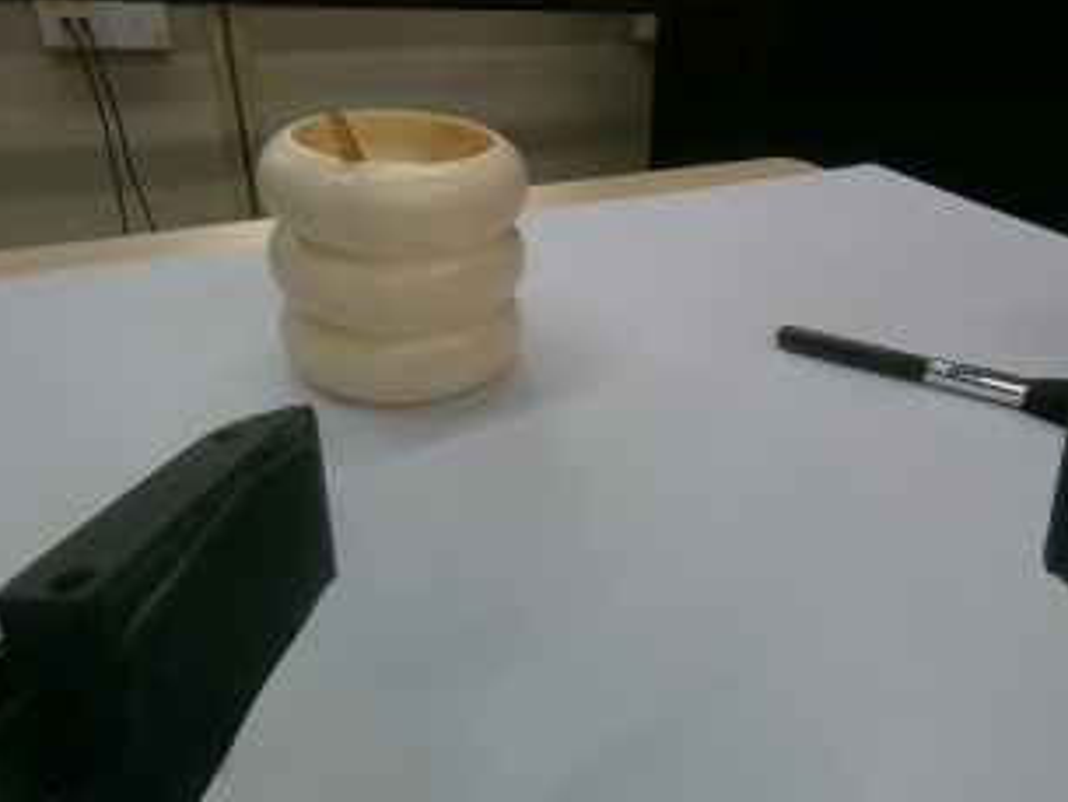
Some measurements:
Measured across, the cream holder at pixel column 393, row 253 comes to 9.6cm.
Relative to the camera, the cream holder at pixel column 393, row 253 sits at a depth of 27.2cm.
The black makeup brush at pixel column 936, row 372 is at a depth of 36.5cm.
